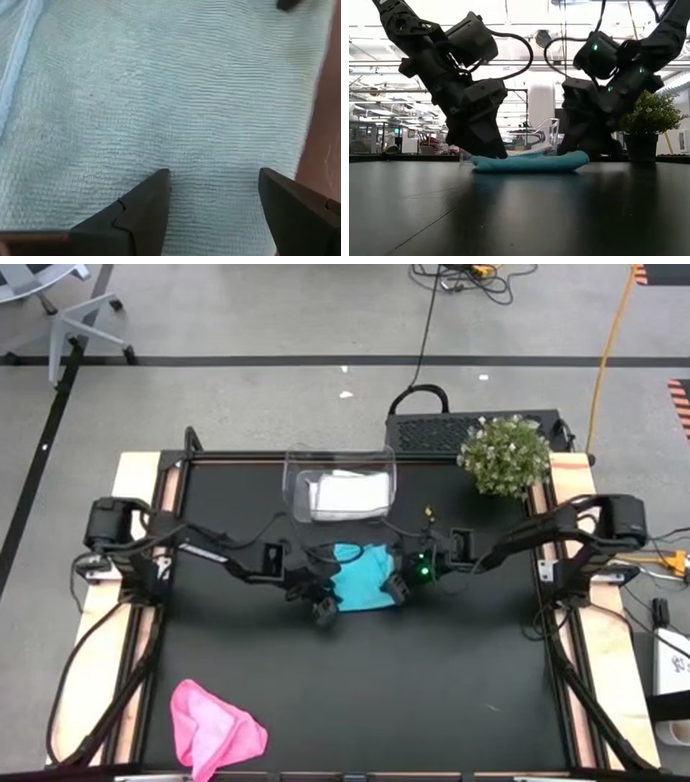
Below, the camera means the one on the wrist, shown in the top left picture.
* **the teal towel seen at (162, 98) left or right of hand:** left
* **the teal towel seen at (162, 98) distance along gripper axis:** 3 cm
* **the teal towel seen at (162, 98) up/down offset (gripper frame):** up: 3 cm
